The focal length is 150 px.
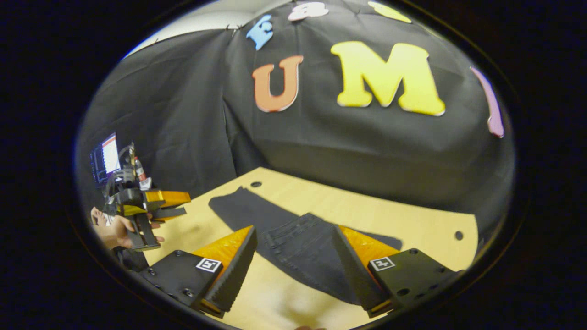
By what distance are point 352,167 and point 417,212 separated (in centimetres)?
34.9

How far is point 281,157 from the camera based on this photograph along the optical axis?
2.370 feet

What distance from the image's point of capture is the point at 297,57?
47.6 cm

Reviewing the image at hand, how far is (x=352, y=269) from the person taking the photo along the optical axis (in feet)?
0.251

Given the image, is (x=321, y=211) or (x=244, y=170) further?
(x=244, y=170)

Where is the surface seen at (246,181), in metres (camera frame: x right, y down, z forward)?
(-0.235, 0.074, 0.694)

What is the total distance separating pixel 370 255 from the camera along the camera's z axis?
80mm

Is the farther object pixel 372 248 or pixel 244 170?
pixel 244 170

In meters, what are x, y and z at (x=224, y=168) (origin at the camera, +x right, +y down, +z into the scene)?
(-0.410, 0.002, 0.788)

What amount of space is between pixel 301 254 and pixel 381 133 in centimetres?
47.4

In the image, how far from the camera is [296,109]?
587 millimetres

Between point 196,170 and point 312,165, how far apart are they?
0.741 m

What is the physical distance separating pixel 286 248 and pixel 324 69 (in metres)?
0.694

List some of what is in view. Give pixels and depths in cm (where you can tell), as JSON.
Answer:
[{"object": "wooden table", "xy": [412, 220], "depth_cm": 36.4}, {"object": "lit screen", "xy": [107, 156]}]

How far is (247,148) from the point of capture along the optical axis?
808 millimetres

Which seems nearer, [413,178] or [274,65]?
[413,178]

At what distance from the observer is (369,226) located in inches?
15.32

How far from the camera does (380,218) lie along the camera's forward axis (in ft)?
1.365
